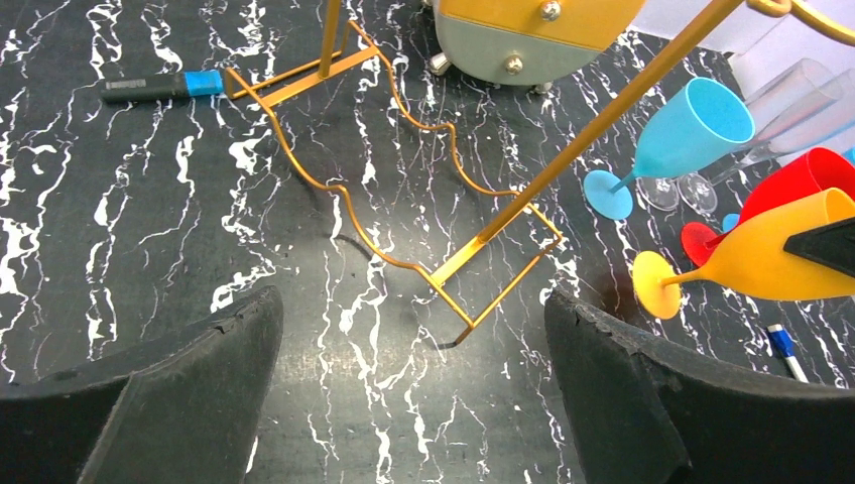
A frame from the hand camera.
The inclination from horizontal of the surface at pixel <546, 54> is 89°.
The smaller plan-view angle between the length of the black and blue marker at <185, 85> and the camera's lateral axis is 24°.
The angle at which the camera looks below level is 58°.
